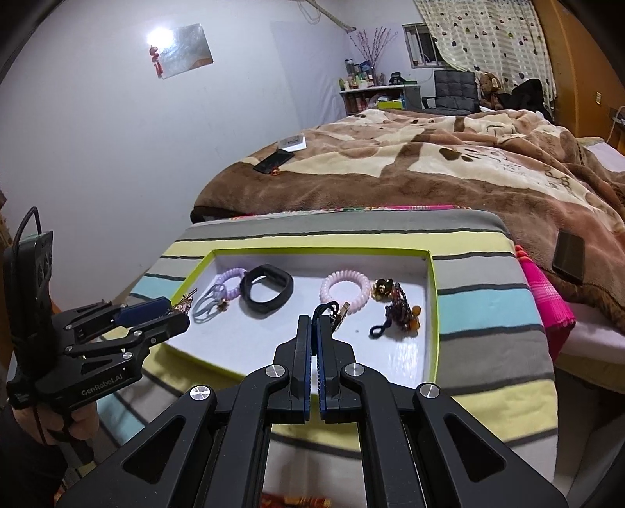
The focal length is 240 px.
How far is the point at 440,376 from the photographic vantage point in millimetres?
151

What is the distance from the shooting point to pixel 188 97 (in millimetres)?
1136

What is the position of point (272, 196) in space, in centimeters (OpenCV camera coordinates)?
(-10.6, -18.4, 65.1)

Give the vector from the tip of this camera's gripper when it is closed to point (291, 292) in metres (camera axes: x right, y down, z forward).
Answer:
(-0.022, -0.004, 0.128)

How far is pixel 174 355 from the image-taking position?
227 mm

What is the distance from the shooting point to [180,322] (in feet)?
0.562

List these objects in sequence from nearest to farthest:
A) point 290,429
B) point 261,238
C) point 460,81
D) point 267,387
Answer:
point 267,387 < point 290,429 < point 261,238 < point 460,81

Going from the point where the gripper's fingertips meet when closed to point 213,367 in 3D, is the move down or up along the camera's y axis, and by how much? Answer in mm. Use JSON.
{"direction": "down", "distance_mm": 54}

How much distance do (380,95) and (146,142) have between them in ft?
6.921

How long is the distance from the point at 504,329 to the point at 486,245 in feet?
0.394

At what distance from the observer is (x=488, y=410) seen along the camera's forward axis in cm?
11.3

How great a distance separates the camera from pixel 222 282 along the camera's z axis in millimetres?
302

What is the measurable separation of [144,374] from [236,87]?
1821 millimetres

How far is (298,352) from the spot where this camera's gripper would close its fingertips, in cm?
3.6

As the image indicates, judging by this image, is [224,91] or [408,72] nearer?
[224,91]

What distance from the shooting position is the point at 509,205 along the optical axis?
0.372 metres

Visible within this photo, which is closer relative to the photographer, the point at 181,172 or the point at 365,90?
the point at 181,172

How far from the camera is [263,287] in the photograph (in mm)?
279

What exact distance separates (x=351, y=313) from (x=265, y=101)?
1899mm

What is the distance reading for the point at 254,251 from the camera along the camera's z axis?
0.294 metres

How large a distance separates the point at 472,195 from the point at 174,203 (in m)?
1.569

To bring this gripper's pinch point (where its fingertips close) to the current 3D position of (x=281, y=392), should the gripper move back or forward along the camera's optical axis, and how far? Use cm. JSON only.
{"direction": "back", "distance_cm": 5.6}

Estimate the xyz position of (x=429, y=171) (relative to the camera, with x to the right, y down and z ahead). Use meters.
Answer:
(0.323, -0.248, 0.565)

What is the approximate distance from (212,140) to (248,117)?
345mm

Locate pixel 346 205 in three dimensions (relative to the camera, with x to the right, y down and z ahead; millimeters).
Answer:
(77, -123, 504)

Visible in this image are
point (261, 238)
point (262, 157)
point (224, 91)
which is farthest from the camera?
point (224, 91)

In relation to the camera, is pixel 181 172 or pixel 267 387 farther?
pixel 181 172
